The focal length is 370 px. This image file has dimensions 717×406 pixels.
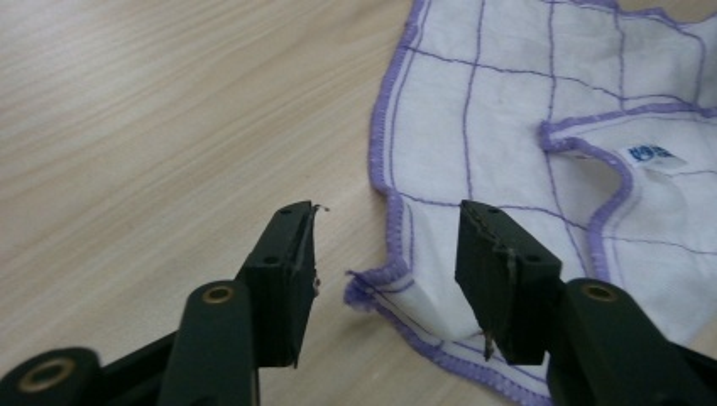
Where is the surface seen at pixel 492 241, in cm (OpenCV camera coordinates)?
(3.0, 0.8, 8.1)

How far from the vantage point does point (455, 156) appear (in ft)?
0.586

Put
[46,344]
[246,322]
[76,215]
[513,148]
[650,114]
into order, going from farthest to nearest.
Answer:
[650,114] > [513,148] > [76,215] > [46,344] > [246,322]

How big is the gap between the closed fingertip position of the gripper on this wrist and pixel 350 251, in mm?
43

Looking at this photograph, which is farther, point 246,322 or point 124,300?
point 124,300

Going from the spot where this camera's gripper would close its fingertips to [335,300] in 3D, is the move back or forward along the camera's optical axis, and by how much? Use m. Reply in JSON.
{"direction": "forward", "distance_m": 0.030}

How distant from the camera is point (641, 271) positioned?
0.532 ft

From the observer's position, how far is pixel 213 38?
0.649 feet

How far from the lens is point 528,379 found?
0.138 m

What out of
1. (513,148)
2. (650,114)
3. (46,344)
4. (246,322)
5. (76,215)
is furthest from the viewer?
(650,114)

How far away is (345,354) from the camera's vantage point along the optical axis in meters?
0.136

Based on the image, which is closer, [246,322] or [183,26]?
[246,322]

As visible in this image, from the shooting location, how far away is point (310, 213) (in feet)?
0.317

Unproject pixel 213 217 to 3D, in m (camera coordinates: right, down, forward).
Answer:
(-0.061, 0.006, 0.154)

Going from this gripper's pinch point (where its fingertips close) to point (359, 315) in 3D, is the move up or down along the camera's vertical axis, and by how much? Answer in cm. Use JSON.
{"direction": "down", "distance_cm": 3.6}

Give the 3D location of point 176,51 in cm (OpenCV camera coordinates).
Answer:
(-9.5, -7.9, 19.1)

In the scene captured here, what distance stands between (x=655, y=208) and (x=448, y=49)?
0.133 meters

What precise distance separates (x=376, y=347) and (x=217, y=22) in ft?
0.618

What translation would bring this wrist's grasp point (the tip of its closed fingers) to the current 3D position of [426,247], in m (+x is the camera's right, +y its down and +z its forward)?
(0.019, 0.011, 0.043)

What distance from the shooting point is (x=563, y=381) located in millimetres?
65

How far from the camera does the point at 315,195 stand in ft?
0.534

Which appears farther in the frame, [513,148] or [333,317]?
[513,148]

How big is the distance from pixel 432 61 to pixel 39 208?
198 mm

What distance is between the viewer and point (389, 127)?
0.182 m

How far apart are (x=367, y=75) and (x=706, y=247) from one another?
7.24 inches

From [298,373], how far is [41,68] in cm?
18.9

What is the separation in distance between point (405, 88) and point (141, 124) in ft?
0.428
